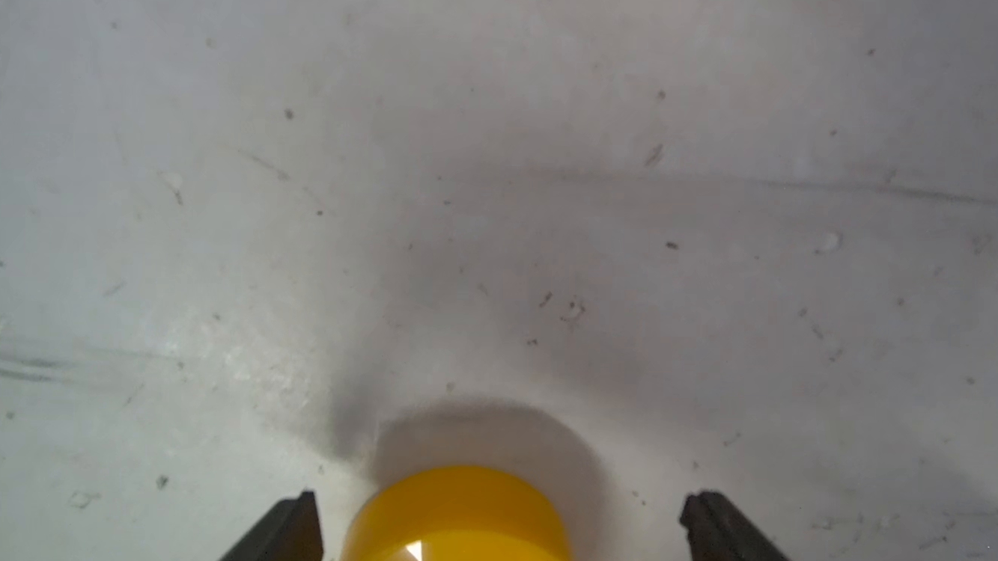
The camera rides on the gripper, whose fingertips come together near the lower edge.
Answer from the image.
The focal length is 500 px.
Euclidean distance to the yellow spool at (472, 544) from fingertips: 0.3 in
